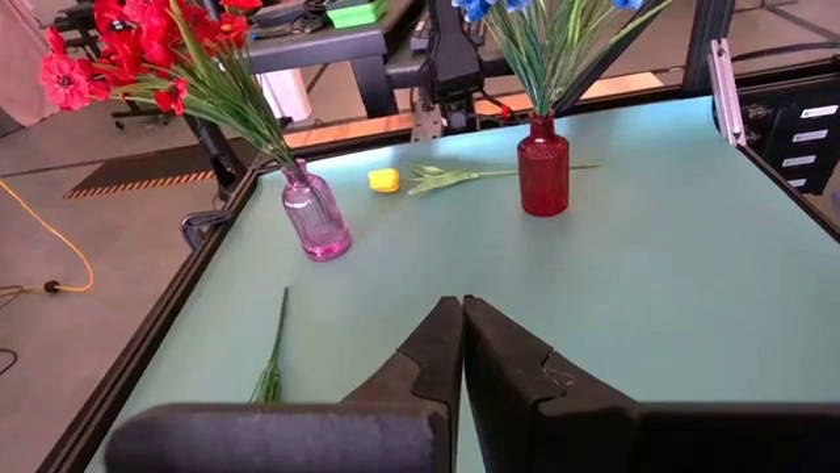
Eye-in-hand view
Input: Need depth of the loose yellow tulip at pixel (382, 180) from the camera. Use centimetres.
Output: It's roughly 62.6 cm from the lens.
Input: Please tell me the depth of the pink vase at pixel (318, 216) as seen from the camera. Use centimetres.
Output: That's 50.9 cm.
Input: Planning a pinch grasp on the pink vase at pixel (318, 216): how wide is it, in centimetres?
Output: It measures about 5.8 cm.
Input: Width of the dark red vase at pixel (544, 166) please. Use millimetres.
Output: The dark red vase at pixel (544, 166): about 57 mm.
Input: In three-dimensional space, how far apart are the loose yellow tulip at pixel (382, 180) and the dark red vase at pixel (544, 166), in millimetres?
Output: roughly 242 mm
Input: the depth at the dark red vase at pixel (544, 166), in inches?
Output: Estimated at 19.2 in.
